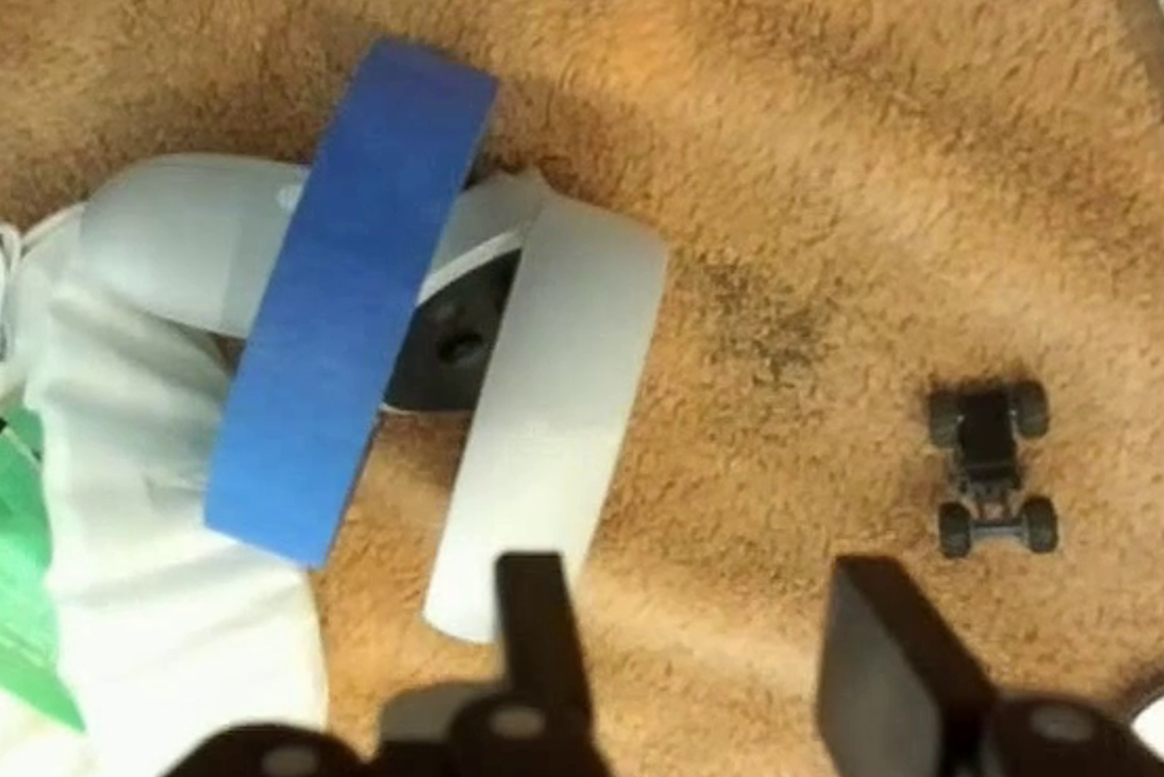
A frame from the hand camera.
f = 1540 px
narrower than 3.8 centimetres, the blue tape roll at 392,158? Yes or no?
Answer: Yes.
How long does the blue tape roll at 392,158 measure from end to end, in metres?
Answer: 0.106 metres.
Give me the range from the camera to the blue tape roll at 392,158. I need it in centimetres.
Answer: 29.7 centimetres.
